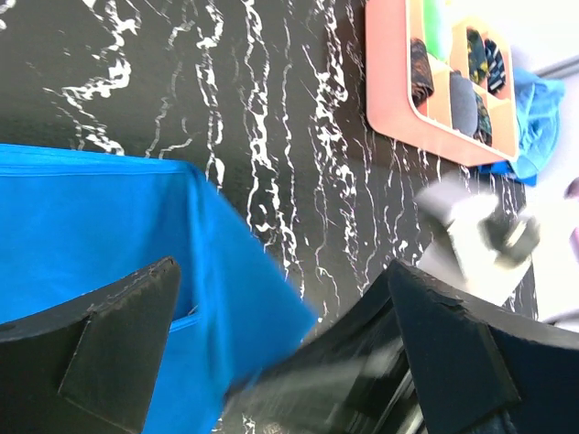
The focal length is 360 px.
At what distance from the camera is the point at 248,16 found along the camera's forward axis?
0.421m

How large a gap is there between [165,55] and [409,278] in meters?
0.337

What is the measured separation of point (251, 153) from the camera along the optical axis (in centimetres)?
40.0

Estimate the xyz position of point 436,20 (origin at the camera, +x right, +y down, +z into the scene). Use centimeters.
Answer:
(21.7, -29.1, 52.5)

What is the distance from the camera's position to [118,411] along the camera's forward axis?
0.309 ft

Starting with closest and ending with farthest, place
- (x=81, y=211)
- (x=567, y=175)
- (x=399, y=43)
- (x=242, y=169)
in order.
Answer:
(x=81, y=211) → (x=242, y=169) → (x=399, y=43) → (x=567, y=175)

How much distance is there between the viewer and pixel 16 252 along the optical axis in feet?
0.874

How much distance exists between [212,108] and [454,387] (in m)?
0.350

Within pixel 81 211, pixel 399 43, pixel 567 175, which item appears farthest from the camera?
pixel 567 175

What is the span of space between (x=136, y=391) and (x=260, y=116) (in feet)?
1.150

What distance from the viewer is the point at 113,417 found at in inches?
3.57

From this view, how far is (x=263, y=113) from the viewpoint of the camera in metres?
0.416

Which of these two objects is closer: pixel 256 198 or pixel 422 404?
pixel 422 404

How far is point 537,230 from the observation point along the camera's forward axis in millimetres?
169

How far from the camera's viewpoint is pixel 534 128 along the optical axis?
2.524 ft

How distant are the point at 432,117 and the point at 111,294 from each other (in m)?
0.530

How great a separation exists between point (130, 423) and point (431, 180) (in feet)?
1.916

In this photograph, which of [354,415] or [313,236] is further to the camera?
[313,236]

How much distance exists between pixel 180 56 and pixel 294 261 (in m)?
0.251

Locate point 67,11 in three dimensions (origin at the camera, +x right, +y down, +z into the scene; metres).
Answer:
(-0.193, -0.178, 0.309)

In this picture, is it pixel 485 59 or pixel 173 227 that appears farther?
pixel 485 59

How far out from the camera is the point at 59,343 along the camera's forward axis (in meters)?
0.069

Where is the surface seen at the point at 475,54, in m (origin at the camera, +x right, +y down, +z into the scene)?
(0.318, -0.279, 0.607)
